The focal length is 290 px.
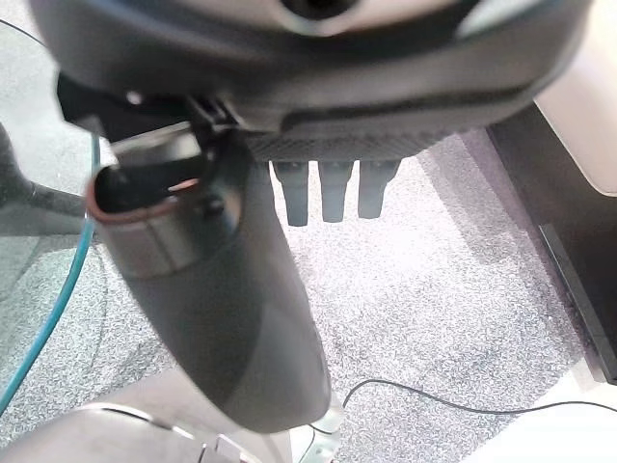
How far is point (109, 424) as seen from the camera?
0.350 ft

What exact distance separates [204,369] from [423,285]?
1.949 feet

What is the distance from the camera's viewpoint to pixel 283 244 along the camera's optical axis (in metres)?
0.072

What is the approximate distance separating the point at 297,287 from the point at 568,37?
69 mm

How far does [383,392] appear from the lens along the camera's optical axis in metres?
0.548

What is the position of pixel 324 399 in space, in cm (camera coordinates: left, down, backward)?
(-0.5, 5.4, -9.6)

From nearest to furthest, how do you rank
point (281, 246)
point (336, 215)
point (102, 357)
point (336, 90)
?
point (336, 90), point (281, 246), point (336, 215), point (102, 357)

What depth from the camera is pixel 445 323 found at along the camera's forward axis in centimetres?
58.5

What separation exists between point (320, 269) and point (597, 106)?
489 millimetres

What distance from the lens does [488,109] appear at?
1.98 inches

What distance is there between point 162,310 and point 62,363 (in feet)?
2.118

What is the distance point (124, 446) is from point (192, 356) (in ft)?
0.218

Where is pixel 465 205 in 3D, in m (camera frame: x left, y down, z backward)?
(-0.352, -0.074, -0.647)

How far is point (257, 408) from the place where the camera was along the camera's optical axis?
8.1 cm

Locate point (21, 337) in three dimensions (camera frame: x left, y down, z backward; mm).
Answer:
(526, 181, -520)

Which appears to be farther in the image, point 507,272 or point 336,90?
point 507,272

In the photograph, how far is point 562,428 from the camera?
1.818 feet

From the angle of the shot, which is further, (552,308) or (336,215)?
(552,308)

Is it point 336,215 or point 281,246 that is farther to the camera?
point 336,215

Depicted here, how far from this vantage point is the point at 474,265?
616 mm

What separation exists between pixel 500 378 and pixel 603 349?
0.753 ft

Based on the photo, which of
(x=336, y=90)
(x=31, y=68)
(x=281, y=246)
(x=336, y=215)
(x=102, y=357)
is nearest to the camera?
(x=336, y=90)

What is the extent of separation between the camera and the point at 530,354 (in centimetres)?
58.3
